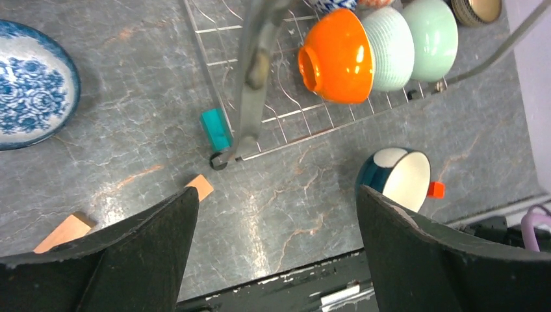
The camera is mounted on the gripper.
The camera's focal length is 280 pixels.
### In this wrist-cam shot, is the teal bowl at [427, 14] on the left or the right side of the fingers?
right

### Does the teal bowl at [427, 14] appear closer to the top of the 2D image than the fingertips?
yes

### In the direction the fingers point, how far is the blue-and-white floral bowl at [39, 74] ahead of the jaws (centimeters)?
17.4 cm

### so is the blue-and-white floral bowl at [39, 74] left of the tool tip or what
yes

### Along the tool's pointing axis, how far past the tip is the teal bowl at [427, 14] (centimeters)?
28.7 cm

